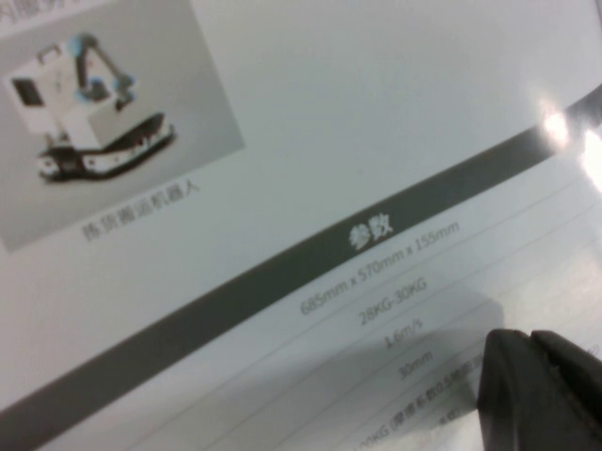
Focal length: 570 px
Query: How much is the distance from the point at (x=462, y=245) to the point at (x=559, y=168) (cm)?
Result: 3.3 centimetres
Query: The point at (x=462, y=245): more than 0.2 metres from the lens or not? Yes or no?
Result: no
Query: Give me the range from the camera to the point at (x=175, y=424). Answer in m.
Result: 0.090 metres
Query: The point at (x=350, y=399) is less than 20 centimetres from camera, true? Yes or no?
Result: yes
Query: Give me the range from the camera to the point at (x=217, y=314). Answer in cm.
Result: 9.2 centimetres
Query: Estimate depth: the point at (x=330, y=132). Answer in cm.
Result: 9.9 centimetres
